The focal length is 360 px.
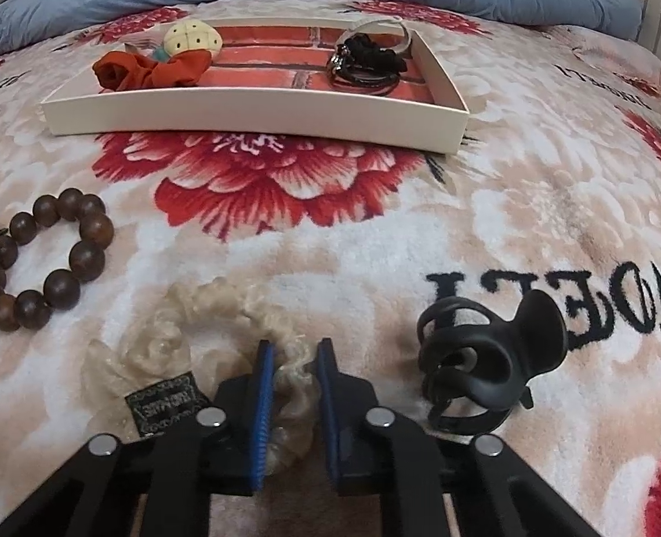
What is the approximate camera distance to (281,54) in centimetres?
33.6

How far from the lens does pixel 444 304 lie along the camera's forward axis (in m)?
0.126

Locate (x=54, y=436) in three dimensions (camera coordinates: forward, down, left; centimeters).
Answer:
(9.6, 6.7, 10.4)

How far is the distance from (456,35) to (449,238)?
0.449 m

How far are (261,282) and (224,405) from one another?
0.074 meters

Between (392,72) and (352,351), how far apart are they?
0.875 feet

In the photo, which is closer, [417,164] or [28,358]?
[28,358]

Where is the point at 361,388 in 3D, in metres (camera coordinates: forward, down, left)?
(0.095, 0.033, -0.009)

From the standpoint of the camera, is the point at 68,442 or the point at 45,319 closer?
the point at 68,442

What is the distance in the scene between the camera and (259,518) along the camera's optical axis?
0.087 meters

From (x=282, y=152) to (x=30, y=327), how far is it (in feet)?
0.583

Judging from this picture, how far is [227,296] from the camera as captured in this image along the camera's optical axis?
0.403ft

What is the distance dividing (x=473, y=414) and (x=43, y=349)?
0.181 meters

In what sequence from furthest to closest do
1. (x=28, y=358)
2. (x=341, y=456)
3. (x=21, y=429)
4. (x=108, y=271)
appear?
(x=108, y=271) → (x=28, y=358) → (x=21, y=429) → (x=341, y=456)

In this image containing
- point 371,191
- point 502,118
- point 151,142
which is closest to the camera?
point 371,191

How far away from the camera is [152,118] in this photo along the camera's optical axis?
0.215m

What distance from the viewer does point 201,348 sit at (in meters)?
0.120

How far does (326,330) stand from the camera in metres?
0.139

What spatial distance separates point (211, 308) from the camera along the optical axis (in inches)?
4.77

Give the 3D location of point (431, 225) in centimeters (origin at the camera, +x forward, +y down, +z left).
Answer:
(18.4, -2.2, -5.4)

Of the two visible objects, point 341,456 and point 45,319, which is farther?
point 45,319

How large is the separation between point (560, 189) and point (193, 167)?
0.251 meters

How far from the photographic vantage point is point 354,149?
22.8cm
